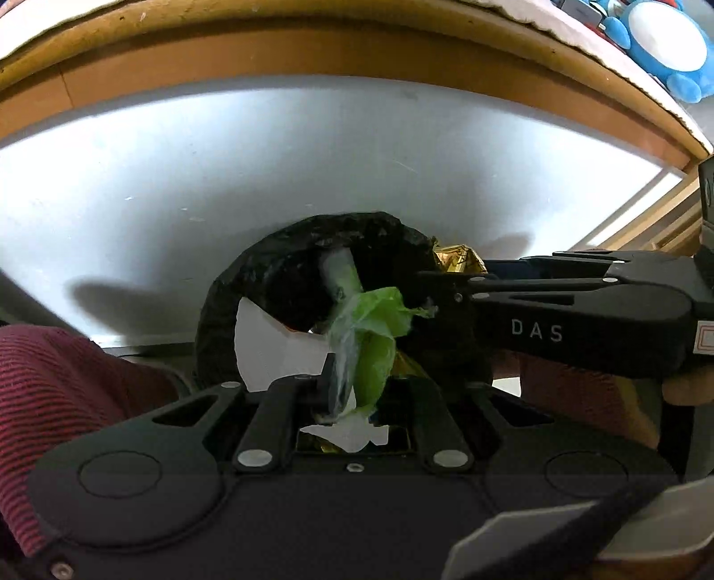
### Measure the straight-line distance from the black bag at <267, 277> to the white panel at <222, 169>.
~12.3 cm

### Given pixel <407, 120> and the black bag at <267, 277>, return the one farther from the camera.
The black bag at <267, 277> is deeper.

### does pixel <488, 81> exceed 30 cm in distance from the camera
(Y/N)
N.

### How far is pixel <334, 162> from me, looking through this camera?
Roughly 27.7 cm.

### Is the white panel at <222, 169> out past 62 cm from the camera? (Y/N)
N.

### Do you think pixel <87, 234> or pixel <467, 263> is closer to the camera?
Pretty sure it's pixel <467, 263>.

### What's the camera depth reading for pixel <220, 154>?
It's 23.9 cm away.

### From this vantage point, how far off is pixel <173, 148>?
21.9 cm from the camera.

